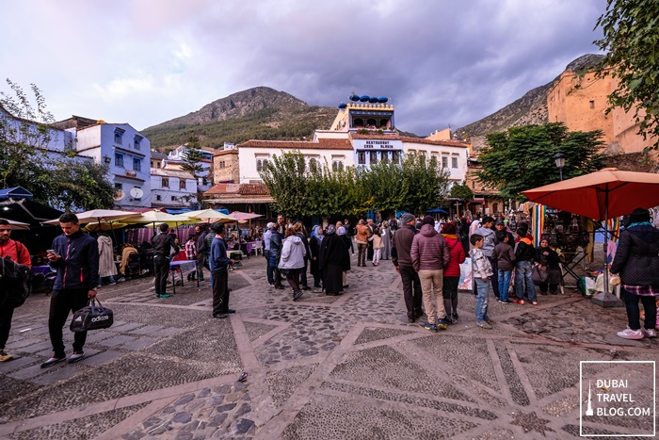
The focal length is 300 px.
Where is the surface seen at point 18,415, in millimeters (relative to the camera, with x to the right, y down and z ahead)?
(-3007, 1892, 2902)

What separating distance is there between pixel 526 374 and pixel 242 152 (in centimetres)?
2810

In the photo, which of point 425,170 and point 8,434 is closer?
point 8,434

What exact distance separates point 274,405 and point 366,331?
222 cm

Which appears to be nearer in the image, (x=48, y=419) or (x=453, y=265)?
(x=48, y=419)

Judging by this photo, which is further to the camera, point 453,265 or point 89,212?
point 89,212

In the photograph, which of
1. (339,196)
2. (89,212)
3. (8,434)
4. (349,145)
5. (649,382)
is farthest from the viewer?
(349,145)

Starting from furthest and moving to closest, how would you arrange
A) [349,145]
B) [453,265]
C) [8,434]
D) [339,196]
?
[349,145], [339,196], [453,265], [8,434]

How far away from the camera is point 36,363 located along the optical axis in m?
4.02

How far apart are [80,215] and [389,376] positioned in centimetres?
1071

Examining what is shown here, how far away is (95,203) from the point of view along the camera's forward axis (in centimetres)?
1534

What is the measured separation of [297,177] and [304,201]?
182 cm

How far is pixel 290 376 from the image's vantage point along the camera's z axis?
3475 millimetres

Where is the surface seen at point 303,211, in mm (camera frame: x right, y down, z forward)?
(-1950, -638, 22625)

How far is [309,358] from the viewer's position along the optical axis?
3.92 m

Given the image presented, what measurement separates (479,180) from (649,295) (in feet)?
61.7

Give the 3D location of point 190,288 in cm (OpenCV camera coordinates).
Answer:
(-403, 199, 872)

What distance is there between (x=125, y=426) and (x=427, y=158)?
32.4m

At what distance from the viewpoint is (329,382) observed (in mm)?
3311

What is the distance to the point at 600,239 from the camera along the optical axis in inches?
592

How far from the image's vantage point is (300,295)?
274 inches

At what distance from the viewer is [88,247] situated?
4.03 m

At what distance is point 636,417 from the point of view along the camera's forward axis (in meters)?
2.66
